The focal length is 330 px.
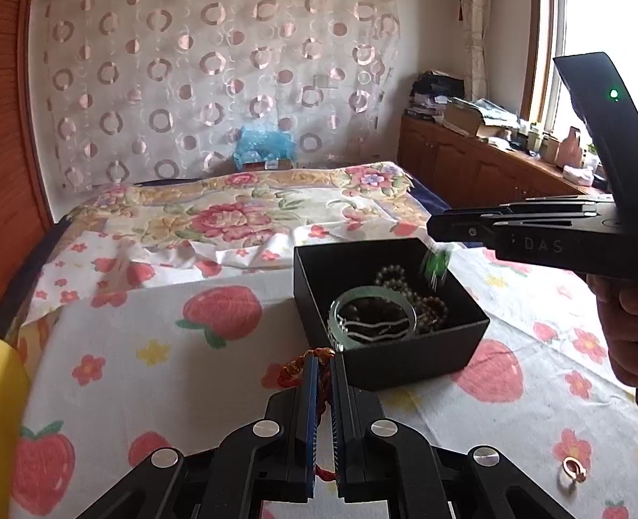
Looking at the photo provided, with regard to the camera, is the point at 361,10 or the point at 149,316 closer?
the point at 149,316

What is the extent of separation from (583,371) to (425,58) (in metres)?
2.37

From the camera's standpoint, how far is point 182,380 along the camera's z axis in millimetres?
230

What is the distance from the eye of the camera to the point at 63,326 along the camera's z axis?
25.9 cm

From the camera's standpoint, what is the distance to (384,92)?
2.03m

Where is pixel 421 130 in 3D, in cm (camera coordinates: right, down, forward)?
(68.3, -87.6, 200.1)

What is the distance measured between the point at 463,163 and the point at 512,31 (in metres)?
1.04

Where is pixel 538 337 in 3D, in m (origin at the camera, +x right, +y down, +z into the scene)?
(0.234, 0.079, 0.283)

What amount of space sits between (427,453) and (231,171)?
2148 mm

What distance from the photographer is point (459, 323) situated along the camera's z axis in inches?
10.08

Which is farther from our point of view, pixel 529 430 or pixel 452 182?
pixel 452 182

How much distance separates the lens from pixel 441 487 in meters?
0.05

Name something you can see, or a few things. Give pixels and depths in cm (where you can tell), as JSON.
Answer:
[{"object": "green pendant", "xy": [439, 264]}, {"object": "small gold ring", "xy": [573, 469]}, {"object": "pale green jade-like bangle", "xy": [372, 318]}, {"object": "strawberry-print cloth", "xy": [197, 379], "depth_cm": 23.2}, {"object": "open black rectangular box", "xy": [452, 347], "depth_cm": 22.4}]

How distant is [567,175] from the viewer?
110.0cm

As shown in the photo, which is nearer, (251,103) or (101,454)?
(101,454)

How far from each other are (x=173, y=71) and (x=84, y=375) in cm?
192.4

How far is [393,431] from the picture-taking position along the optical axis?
2.68 inches

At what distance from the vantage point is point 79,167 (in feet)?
5.30
